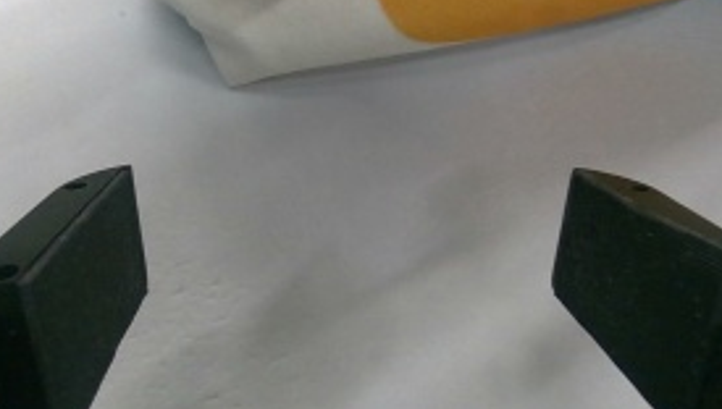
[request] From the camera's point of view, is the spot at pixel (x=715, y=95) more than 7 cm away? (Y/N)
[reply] Y
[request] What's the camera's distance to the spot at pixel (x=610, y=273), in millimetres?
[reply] Around 95 mm
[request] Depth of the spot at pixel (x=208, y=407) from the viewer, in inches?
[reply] Around 4.8 in
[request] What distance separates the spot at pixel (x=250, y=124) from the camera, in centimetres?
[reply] Around 16.2 cm
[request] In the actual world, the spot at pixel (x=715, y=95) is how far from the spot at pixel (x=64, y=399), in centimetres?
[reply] Around 19.2 cm
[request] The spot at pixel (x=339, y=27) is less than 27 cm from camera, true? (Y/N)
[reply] Y
